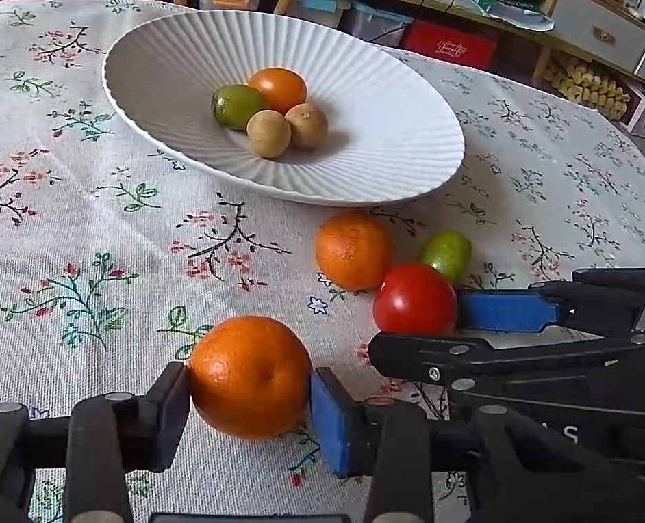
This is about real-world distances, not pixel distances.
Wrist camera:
The point at <346, 104> and the point at <233, 420> are 9 inches apart.
The point at <233, 420> has a depth from the camera of 6 inches.
The point at <333, 189> appears at a camera distance of 9 inches.
The scene depth at the point at <140, 333> is 7 inches.
From the lens, the point at <389, 447> is about 3 inches away.
Measured from the camera, the farther of the point at <394, 304> and the point at <346, 104> is the point at <346, 104>.
Along the camera's viewing axis, the point at <415, 45> is 52 inches out.
